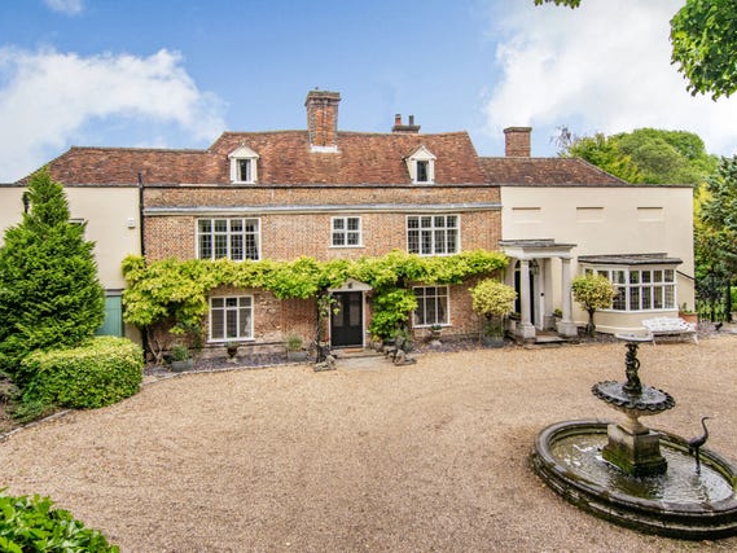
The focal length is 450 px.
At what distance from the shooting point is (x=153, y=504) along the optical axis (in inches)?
262

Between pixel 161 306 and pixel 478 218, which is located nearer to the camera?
pixel 161 306

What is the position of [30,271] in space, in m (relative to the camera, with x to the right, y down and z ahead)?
(-8.73, -0.14, 11.52)

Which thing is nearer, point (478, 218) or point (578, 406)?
point (578, 406)

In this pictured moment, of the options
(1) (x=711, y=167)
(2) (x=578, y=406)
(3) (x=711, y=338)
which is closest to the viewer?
(2) (x=578, y=406)

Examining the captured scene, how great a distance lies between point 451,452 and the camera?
27.3ft

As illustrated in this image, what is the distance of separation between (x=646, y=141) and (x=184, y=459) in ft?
183

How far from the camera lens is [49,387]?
10.7m

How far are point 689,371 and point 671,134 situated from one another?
58.3 meters

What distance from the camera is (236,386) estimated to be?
501 inches

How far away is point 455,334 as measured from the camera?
1821 centimetres

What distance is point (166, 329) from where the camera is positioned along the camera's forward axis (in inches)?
626

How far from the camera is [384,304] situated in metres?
16.7

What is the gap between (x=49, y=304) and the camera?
11603 mm

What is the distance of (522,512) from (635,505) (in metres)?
1.44

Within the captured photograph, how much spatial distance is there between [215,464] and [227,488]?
3.27 feet

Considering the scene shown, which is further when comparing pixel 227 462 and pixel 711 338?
pixel 711 338

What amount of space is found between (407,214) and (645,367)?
942 cm

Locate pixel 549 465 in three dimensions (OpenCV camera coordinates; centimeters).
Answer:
(284, 296, 717)

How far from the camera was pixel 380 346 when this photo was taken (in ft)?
54.8

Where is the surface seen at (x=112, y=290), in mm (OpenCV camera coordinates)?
(-8773, 483, 15304)

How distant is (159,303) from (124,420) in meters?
5.70

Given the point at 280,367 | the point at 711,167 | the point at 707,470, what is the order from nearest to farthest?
1. the point at 707,470
2. the point at 280,367
3. the point at 711,167
